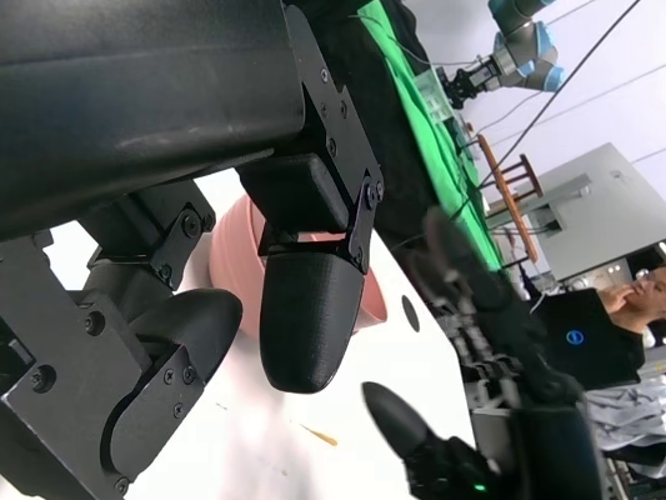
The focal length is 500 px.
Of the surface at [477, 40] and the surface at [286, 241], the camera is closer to the surface at [286, 241].
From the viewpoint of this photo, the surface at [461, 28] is 85 inches away.
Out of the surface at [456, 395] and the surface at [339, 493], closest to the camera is the surface at [339, 493].
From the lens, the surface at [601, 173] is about 69 inches away.
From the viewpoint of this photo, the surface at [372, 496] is 16 inches away.
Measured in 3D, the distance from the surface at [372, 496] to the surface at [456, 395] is 16 inches.
